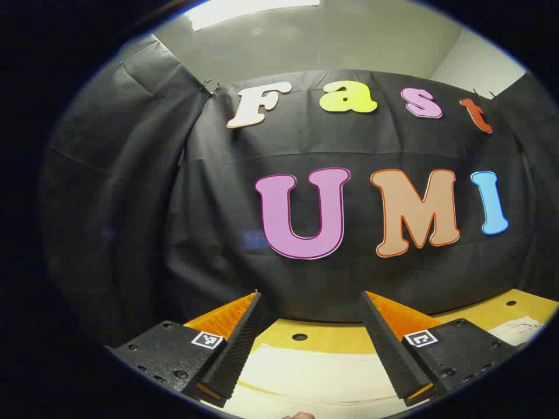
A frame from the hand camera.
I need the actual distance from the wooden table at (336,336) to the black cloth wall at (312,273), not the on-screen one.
roughly 27.6 cm
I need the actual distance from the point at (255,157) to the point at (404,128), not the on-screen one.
roughly 53.1 cm
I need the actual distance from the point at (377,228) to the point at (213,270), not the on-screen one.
roughly 57.6 cm
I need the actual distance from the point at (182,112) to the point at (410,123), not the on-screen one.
roughly 96.0 cm
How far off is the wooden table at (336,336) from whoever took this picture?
Roughly 45.7 cm from the viewpoint.
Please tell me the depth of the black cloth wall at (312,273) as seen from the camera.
Approximately 53.0 cm.
